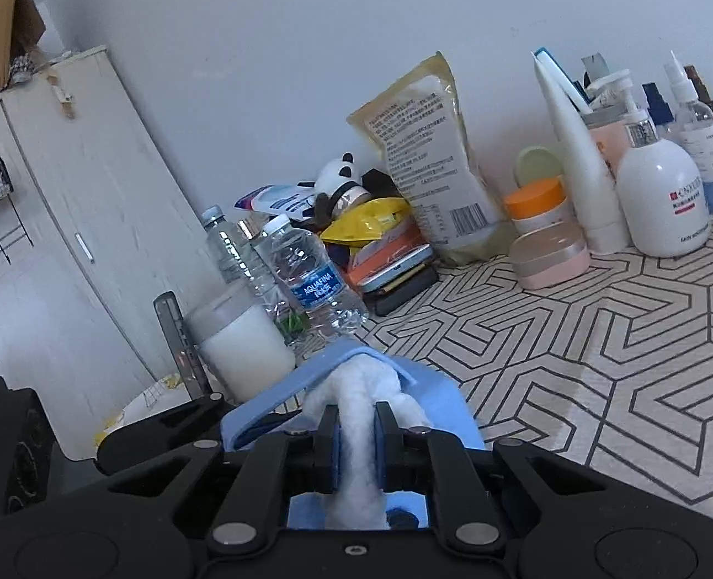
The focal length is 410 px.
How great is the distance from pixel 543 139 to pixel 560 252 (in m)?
0.194

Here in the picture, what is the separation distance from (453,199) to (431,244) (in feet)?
0.238

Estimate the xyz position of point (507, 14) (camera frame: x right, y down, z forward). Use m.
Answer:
(0.169, -0.315, 0.365)

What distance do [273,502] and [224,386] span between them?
388 millimetres

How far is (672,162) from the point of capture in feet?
0.703

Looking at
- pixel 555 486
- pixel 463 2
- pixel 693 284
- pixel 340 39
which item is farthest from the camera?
pixel 340 39

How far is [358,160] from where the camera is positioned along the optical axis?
0.631 metres

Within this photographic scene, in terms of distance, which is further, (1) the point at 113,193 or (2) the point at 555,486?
(1) the point at 113,193

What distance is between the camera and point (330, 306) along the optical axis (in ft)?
1.455

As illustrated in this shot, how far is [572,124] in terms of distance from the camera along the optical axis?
261 millimetres

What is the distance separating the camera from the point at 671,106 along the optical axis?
23.1 cm

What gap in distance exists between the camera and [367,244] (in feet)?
1.598

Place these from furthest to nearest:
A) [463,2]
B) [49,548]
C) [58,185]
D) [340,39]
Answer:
[58,185] > [340,39] > [463,2] > [49,548]

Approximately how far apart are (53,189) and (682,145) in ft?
3.893

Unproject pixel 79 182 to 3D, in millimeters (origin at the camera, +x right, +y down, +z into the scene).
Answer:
(-719, -296, 873)

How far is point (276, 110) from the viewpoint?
0.703 meters

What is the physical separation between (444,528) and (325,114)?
67.7 centimetres

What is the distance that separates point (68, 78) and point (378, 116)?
1010 mm

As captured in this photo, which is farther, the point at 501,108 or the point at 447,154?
the point at 501,108

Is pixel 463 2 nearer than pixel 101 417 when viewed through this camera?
Yes

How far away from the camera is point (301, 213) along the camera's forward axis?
1.973 ft

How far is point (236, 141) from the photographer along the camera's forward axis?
0.826 m

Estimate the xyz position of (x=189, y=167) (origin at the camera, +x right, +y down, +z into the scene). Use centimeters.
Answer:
(-44.0, -33.0, 100.1)
